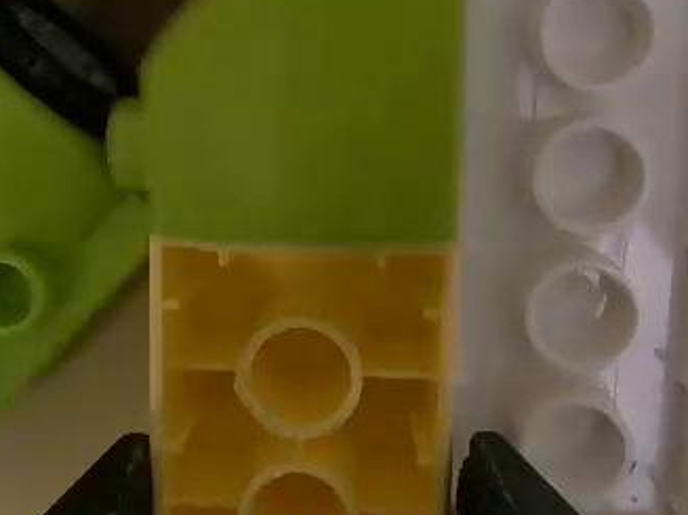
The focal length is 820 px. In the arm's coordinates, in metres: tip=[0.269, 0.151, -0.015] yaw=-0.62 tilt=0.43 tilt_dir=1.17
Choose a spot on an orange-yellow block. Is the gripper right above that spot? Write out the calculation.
Orange-yellow block: at (304, 459)
Going straight down, the gripper lands at: (306, 480)
Offset right in the image ≈ 0.002 m
Offset up in the image ≈ 0.010 m
Image right, in the arm's axes = (cos(yaw), sin(yaw)) = (cos(-0.62), sin(-0.62)) = (0.814, -0.581)
Image up, in the arm's axes = (-sin(yaw), cos(yaw)) = (0.581, 0.814)
Move = offset right * image right + offset up * image up = 0.002 * (0.814, -0.581) + 0.010 * (0.581, 0.814) = (0.007, 0.007) m
New position = tip + move = (0.269, 0.151) + (0.007, 0.007) = (0.276, 0.158) m
Distance to move = sqrt(0.007^2 + 0.007^2) = 0.010 m
Lined up (within 0.02 m)? 0.010 < 0.02, so yes
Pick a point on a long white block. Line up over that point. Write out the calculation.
Long white block: at (590, 154)
Going straight down, the gripper lands at: (306, 480)
Offset right in the image ≈ 0.033 m
Offset up in the image ≈ 0.038 m
Image right, in the arm's axes = (cos(yaw), sin(yaw)) = (cos(-0.62), sin(-0.62)) = (0.814, -0.581)
Image up, in the arm's axes = (-sin(yaw), cos(yaw)) = (0.581, 0.814)
Move = offset right * image right + offset up * image up = 0.033 * (0.814, -0.581) + 0.038 * (0.581, 0.814) = (0.049, 0.012) m
New position = tip + move = (0.269, 0.151) + (0.049, 0.012) = (0.318, 0.163) m
Distance to move = sqrt(0.049^2 + 0.012^2) = 0.050 m
Lined up already (within 0.02 m)? 0.050 >= 0.02, so no
